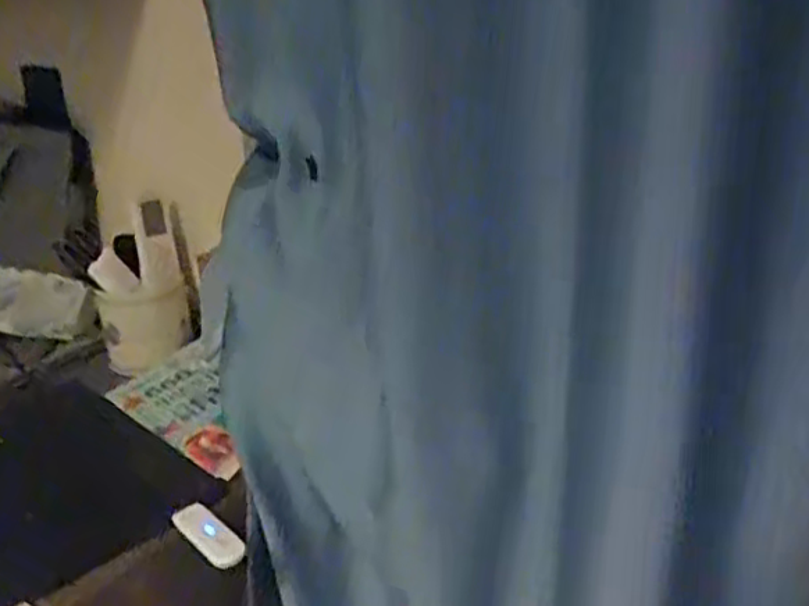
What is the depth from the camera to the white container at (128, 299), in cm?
102.6
